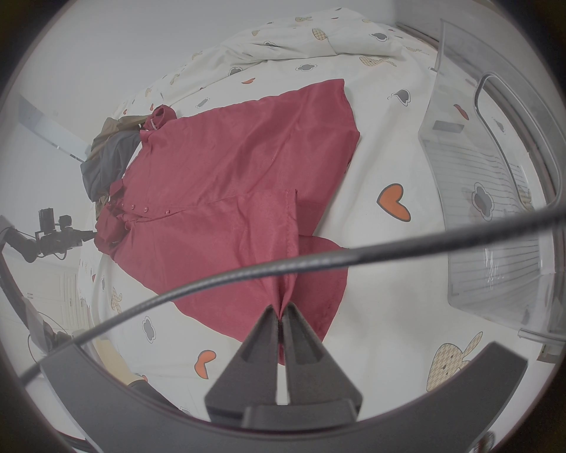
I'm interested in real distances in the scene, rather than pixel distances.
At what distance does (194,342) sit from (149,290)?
0.120 metres

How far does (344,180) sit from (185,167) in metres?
0.259

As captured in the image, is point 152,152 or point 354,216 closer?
point 354,216

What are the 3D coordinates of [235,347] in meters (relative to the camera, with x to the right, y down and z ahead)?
(-0.051, 0.131, 0.135)

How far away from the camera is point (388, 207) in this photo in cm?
13.2

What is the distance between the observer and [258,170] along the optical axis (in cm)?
17.5

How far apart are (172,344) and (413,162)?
0.400 meters

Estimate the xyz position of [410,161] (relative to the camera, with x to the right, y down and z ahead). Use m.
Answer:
(0.148, -0.075, 0.136)

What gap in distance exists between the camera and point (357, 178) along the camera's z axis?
147mm

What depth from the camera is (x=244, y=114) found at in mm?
220

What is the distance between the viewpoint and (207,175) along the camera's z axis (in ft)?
0.656

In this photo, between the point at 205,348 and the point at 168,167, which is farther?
the point at 168,167

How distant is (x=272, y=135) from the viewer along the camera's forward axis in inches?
7.33

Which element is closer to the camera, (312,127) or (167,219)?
(312,127)

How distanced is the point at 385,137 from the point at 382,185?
0.234 ft

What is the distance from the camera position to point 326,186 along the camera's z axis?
13.5 centimetres

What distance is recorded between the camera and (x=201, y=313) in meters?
0.144

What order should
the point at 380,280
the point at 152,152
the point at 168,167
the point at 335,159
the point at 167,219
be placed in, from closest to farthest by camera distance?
the point at 380,280 → the point at 335,159 → the point at 167,219 → the point at 168,167 → the point at 152,152

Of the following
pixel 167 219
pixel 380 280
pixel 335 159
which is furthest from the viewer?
pixel 167 219

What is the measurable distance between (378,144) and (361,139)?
0.021m

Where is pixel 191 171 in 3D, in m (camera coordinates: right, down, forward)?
(-0.151, -0.091, 0.223)

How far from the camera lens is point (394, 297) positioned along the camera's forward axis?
111mm

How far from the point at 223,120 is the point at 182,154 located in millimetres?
105
